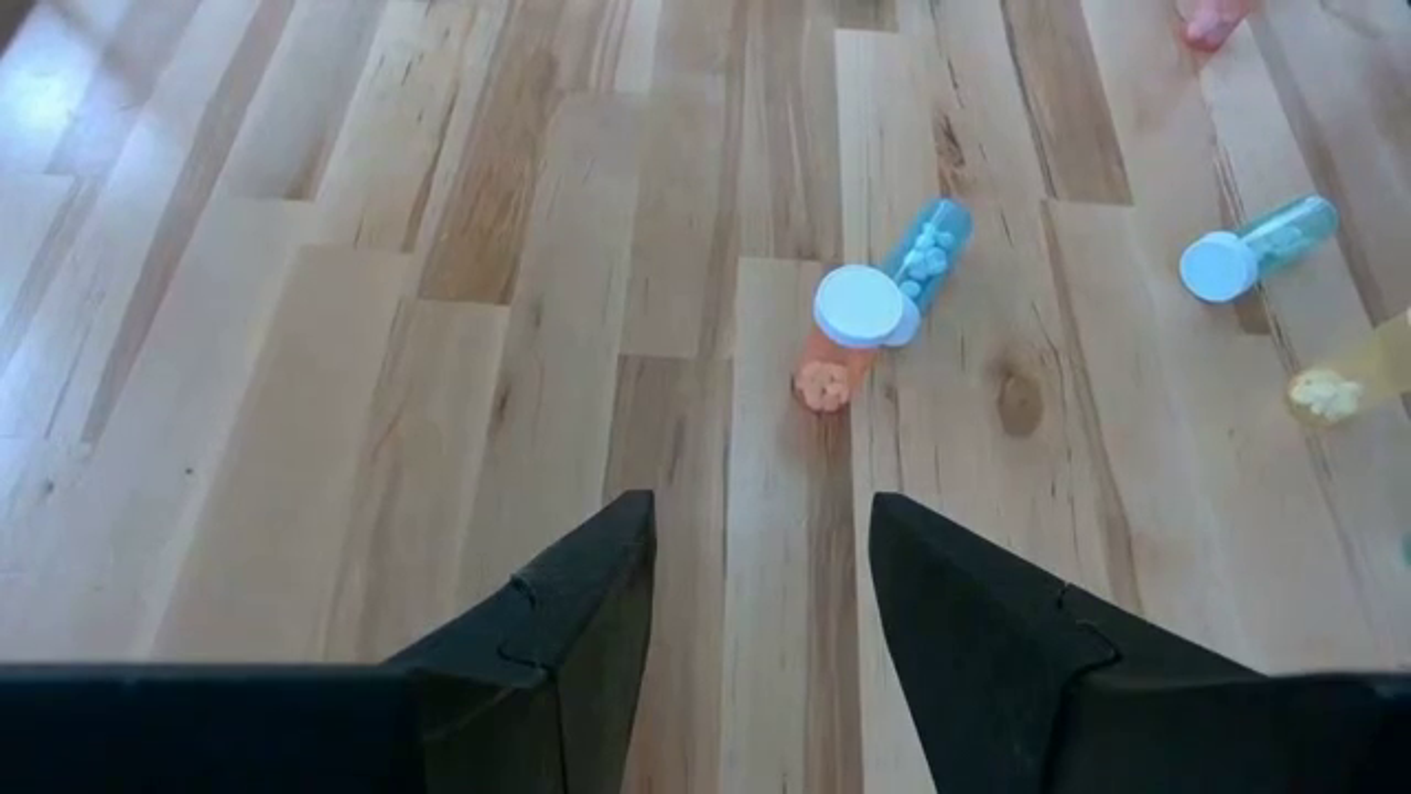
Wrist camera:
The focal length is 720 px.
What is the depth value of the pale teal medicine bottle seen at (1231, 256)?

Depth: 0.278 m.

How long does the pale teal medicine bottle seen at (1231, 256) measure from end to end?

It's about 0.069 m long.

